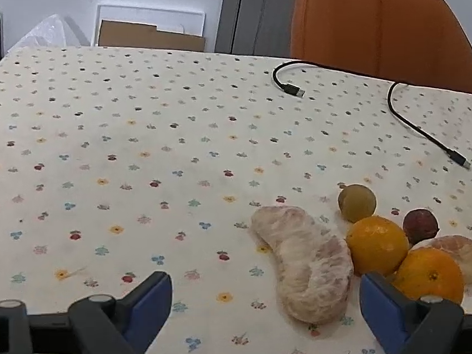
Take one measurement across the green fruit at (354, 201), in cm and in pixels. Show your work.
Actual size ≈ 2.5 cm
Endpoints: (340, 208), (373, 194)
Size in the image = √((373 - 340)² + (208 - 194)²) = 36 px
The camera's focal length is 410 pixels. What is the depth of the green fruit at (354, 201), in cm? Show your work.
Depth = focal length × actual size / size in the image = 410 × 2.5 / 36 = 28.5 cm
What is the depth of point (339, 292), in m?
0.203
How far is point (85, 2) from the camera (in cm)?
146.9
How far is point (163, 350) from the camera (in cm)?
17.2
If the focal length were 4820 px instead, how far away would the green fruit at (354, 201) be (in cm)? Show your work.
Depth = focal length × actual size / size in the image = 4820 × 2.5 / 36 = 334.7 cm
